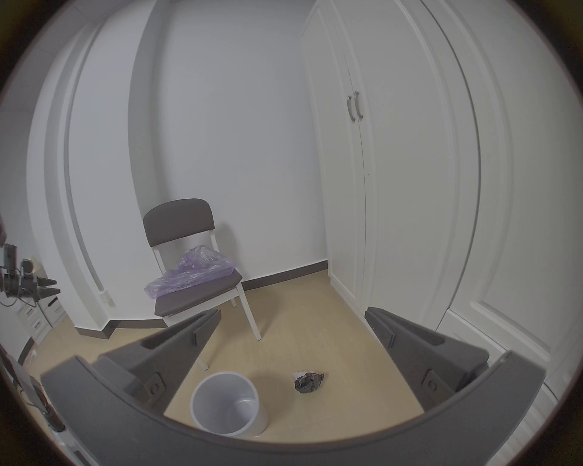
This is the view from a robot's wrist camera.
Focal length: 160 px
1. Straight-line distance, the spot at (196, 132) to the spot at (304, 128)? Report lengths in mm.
744
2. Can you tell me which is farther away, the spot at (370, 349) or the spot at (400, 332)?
spot at (370, 349)
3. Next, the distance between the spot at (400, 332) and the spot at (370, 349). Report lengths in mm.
842
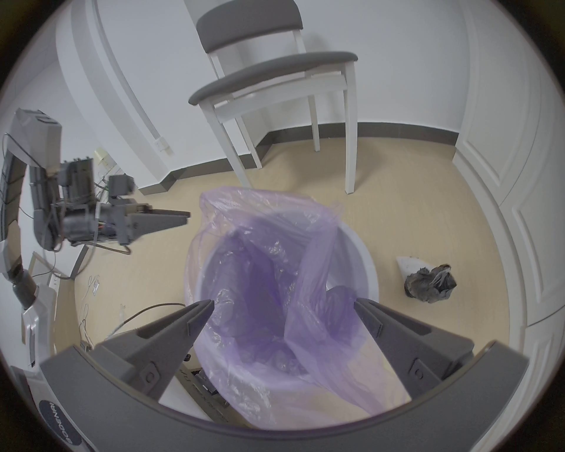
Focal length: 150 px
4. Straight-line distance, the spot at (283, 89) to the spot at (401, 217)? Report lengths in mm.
494
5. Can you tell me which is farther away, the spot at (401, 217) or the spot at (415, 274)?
spot at (401, 217)
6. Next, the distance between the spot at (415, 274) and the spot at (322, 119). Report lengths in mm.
879
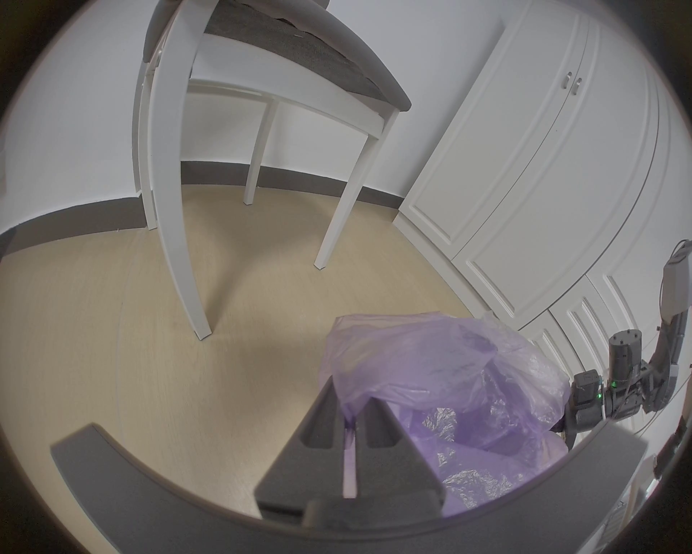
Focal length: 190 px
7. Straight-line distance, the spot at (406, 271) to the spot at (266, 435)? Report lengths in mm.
669
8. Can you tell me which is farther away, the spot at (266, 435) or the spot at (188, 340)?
spot at (188, 340)
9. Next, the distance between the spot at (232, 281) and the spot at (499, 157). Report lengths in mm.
984
